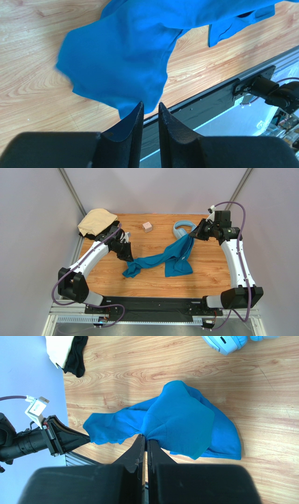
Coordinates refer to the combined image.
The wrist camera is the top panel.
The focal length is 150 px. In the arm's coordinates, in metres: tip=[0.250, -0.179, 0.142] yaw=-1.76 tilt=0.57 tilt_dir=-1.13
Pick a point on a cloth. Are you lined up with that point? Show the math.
Cloth: at (119, 52)
Spot straight below the gripper: (119, 65)
Offset right in the image ≈ 0.005 m
Offset up in the image ≈ 0.016 m
Image right, in the arm's axes = (cos(yaw), sin(yaw)) = (cos(-1.76), sin(-1.76)) = (-0.188, -0.982)
Image up, in the arm's axes = (-sin(yaw), cos(yaw)) = (0.982, -0.188)
Move = offset right × image right + offset up × image up = 0.005 × (-0.188, -0.982) + 0.016 × (0.982, -0.188) = (0.015, -0.008) m
Target = tip + move = (0.250, -0.179) + (0.015, -0.008) = (0.265, -0.187) m
Distance to move = √(0.015² + (-0.008)²) = 0.017 m
Lined up (within 0.02 m)? 0.017 < 0.02, so yes
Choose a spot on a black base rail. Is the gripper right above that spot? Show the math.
Black base rail: at (218, 94)
Spot straight below the gripper: (119, 65)
Offset right in the image ≈ 0.302 m
Offset up in the image ≈ -0.169 m
Image right, in the arm's axes = (cos(yaw), sin(yaw)) = (cos(-1.76), sin(-1.76)) = (-0.188, -0.982)
Image up, in the arm's axes = (-sin(yaw), cos(yaw)) = (0.982, -0.188)
Move = offset right × image right + offset up × image up = 0.302 × (-0.188, -0.982) + (-0.169) × (0.982, -0.188) = (-0.223, -0.265) m
Target = tip + move = (0.250, -0.179) + (-0.223, -0.265) = (0.027, -0.444) m
Distance to move = √((-0.223)² + (-0.265)²) = 0.346 m
Lined up (within 0.02 m)? 0.346 ≥ 0.02, so no
